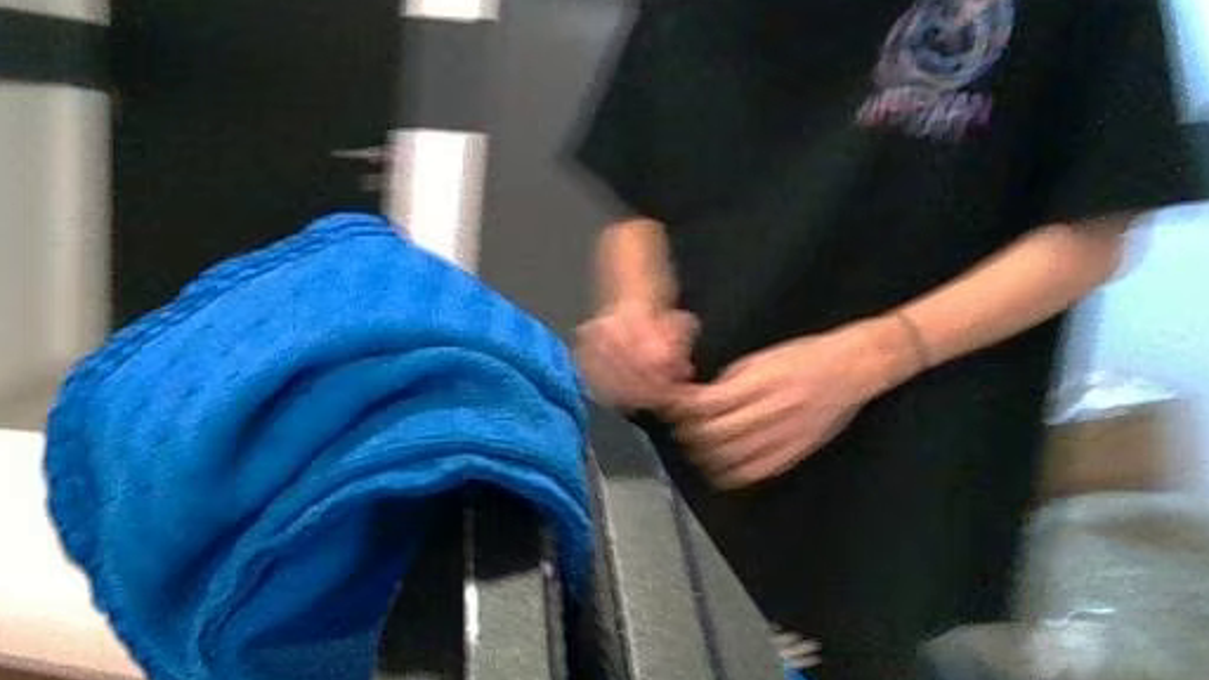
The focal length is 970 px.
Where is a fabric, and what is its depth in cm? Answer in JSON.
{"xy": [256, 452], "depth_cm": 9.0}
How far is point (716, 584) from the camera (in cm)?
7.8
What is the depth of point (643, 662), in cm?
6.9
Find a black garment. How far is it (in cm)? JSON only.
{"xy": [848, 102], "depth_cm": 82.1}
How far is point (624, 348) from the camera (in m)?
0.851
